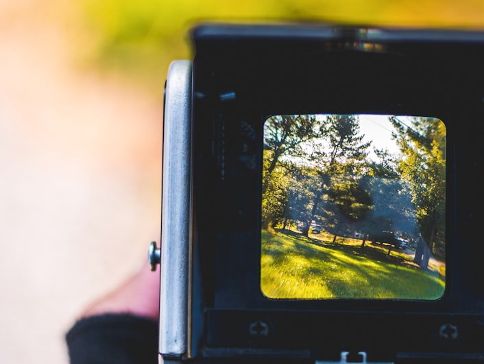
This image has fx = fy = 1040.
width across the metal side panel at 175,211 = 7mm.
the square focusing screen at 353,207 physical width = 53mm.
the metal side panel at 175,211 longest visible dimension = 79mm.
